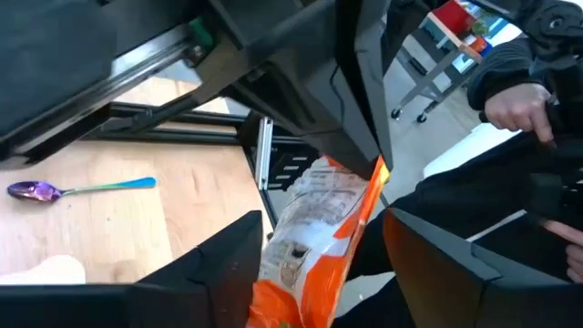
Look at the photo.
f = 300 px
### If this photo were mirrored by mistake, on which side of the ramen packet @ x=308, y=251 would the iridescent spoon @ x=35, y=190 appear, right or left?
Right.

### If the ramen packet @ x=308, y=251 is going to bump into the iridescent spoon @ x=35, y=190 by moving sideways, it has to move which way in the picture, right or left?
Left.

